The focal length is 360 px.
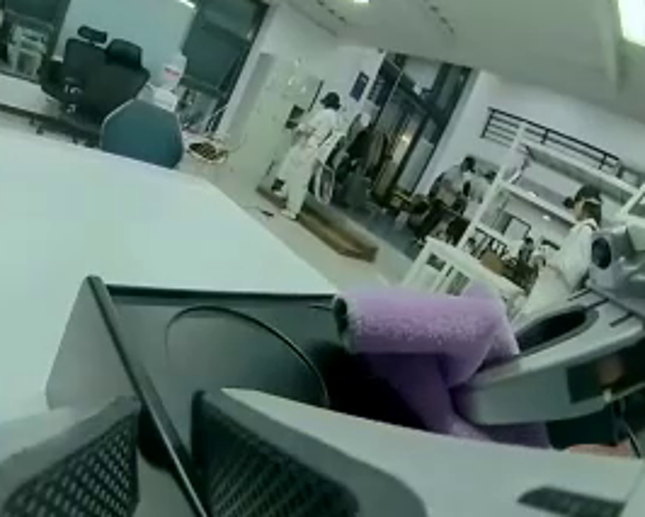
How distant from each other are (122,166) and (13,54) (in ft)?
14.128

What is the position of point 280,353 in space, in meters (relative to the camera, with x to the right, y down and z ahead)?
(-0.018, 0.044, 0.173)

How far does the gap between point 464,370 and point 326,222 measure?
5.127 m

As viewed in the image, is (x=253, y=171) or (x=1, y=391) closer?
(x=1, y=391)

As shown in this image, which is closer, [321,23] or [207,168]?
[207,168]

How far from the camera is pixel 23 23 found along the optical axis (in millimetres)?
2661

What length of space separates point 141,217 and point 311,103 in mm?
5294

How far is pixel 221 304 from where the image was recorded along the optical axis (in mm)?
167

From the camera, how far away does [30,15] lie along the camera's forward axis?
2.682 m

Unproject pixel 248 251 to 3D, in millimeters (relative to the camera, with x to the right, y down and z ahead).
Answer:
(-109, -10, 557)

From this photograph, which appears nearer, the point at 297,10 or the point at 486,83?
the point at 297,10

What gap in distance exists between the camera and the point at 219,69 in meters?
4.607

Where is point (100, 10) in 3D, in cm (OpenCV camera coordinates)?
(-239.7, -300.8, 321.0)

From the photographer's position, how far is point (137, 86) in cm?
260.1

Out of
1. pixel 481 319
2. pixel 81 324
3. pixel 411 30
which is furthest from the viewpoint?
pixel 411 30

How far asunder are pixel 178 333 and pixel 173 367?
0.015 m

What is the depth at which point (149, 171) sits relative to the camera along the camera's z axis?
646 millimetres

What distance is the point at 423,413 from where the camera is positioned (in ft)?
0.718

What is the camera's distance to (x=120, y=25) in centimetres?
344.9

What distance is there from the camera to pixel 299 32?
488.8 centimetres

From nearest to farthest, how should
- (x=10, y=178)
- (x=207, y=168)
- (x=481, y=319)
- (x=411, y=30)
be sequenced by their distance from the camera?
(x=481, y=319) < (x=10, y=178) < (x=207, y=168) < (x=411, y=30)

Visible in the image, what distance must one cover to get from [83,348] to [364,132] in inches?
265.07

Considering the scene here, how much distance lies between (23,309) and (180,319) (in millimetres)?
153
